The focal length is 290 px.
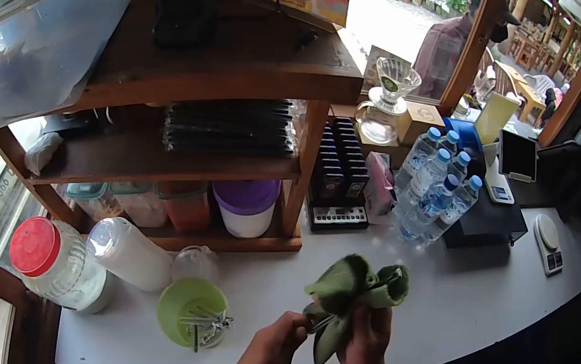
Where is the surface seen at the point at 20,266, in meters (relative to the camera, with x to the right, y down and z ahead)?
(-0.431, 0.137, 0.297)

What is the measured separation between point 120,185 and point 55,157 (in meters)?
0.149

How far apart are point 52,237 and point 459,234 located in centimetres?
95.9

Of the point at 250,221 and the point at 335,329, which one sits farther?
the point at 250,221

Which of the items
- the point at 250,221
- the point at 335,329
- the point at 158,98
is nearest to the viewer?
the point at 158,98

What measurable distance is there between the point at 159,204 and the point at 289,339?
442 millimetres

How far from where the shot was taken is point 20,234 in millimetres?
330

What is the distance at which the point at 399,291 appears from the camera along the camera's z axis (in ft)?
0.880

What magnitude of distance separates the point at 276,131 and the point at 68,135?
0.406 m

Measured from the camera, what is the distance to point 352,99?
12.45 inches

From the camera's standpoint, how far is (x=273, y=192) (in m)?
0.522

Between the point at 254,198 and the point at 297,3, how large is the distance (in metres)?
0.338

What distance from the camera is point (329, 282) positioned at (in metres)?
0.260

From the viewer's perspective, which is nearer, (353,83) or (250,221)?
(353,83)

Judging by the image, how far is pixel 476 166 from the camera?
70.8cm

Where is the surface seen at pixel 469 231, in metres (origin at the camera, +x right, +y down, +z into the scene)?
(0.484, 0.122, 0.653)

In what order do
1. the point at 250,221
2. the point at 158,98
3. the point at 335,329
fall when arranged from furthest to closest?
the point at 250,221
the point at 335,329
the point at 158,98

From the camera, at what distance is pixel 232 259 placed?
0.625 m

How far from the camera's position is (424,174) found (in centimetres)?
63.5

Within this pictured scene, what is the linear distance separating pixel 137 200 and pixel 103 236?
0.166 metres

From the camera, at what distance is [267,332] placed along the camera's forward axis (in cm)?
31.6

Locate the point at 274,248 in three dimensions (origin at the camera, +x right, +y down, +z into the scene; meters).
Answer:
(-0.035, 0.149, 0.640)
